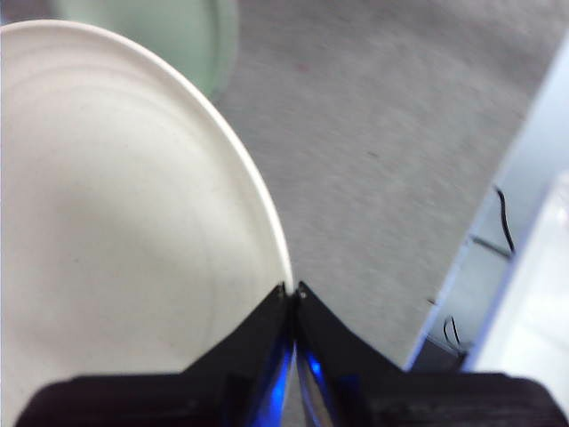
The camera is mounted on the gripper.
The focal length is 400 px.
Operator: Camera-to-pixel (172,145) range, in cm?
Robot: About 15.1 centimetres
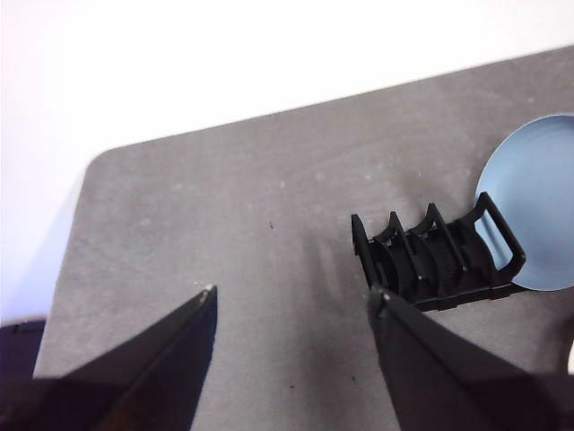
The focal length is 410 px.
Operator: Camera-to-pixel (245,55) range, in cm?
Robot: About 73.4 centimetres
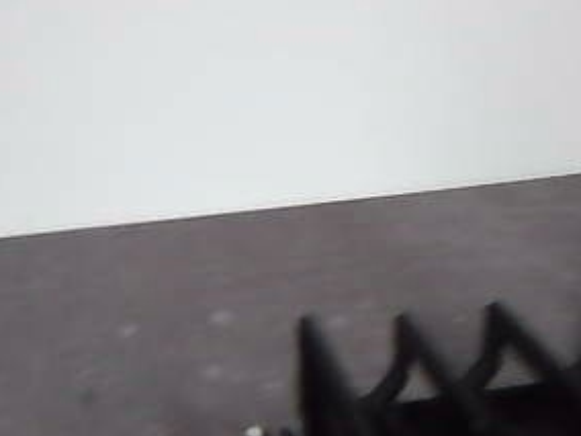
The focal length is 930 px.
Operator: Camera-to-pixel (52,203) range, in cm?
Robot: About 80.5 centimetres
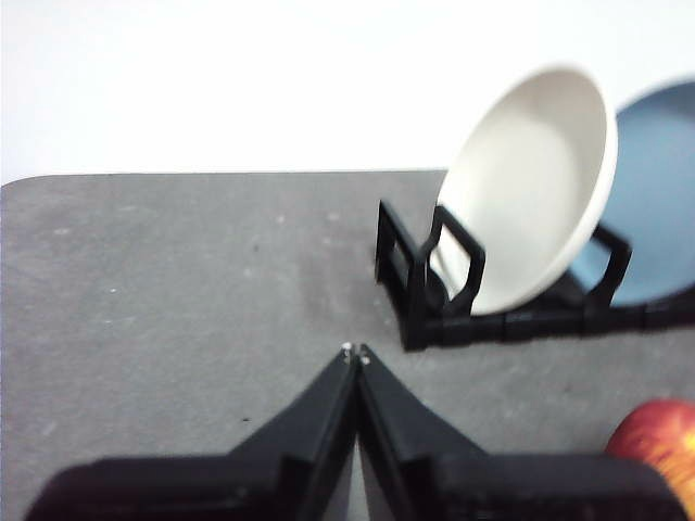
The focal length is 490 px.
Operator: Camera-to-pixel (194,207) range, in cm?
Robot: About 62.4 centimetres
